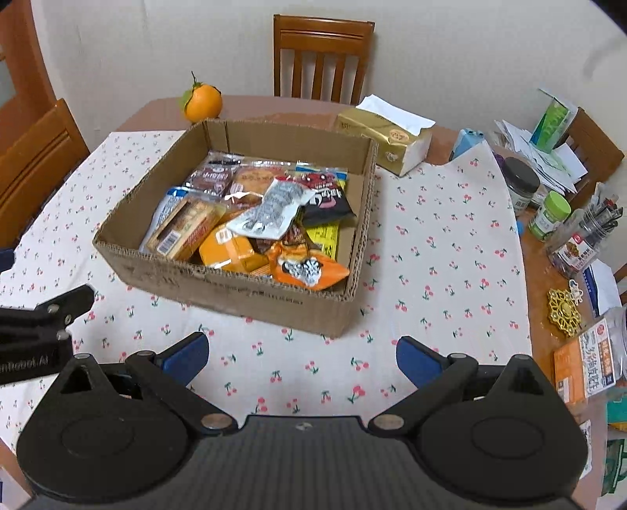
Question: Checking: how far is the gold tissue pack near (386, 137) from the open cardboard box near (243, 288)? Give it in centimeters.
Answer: Roughly 30.8 cm.

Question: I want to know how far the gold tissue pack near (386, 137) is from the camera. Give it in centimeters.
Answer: Roughly 38.3 cm.

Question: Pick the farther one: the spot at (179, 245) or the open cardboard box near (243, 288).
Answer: The spot at (179, 245) is further away.

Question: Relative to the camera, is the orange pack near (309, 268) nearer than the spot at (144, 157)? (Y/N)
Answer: Y

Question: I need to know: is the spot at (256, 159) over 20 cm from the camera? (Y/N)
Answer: Y

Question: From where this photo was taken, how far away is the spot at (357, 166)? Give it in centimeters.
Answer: It's about 38.7 cm away.

